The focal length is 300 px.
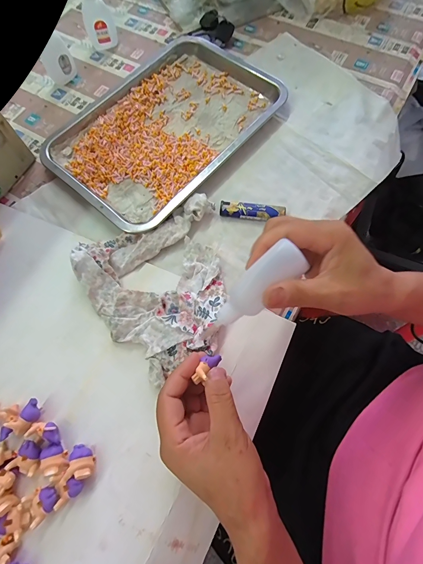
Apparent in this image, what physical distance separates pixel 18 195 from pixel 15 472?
12.86 inches

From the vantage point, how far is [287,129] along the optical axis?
0.42 m

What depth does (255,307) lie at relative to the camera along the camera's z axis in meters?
0.23

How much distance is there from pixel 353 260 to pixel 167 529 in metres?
0.28

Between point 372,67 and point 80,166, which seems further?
point 372,67

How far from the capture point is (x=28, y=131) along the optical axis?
43.7 cm

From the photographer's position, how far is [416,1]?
49.4 centimetres

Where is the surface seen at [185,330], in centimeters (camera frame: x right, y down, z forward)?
(-2.6, 4.9, 30.5)

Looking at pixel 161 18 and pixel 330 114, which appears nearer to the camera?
pixel 330 114

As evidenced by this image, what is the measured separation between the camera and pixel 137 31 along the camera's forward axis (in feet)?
1.66

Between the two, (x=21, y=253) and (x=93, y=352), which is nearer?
(x=93, y=352)

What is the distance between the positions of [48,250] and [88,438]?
226 mm

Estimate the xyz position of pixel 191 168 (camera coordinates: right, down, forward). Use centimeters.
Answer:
(-2.5, -14.8, 38.8)

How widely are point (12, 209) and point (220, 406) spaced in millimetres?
361

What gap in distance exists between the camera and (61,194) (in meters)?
0.40

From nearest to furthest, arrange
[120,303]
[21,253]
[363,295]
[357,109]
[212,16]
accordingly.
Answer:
1. [363,295]
2. [120,303]
3. [21,253]
4. [357,109]
5. [212,16]

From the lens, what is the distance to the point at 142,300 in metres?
0.34

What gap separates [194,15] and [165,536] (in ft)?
2.33

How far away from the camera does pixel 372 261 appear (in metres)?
0.24

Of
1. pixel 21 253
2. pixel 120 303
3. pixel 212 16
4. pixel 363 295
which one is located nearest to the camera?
pixel 363 295

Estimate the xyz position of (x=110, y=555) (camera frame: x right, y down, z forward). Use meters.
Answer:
(-0.088, 0.237, 0.259)

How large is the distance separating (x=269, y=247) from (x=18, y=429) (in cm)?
28.3

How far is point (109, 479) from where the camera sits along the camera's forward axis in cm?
28.2
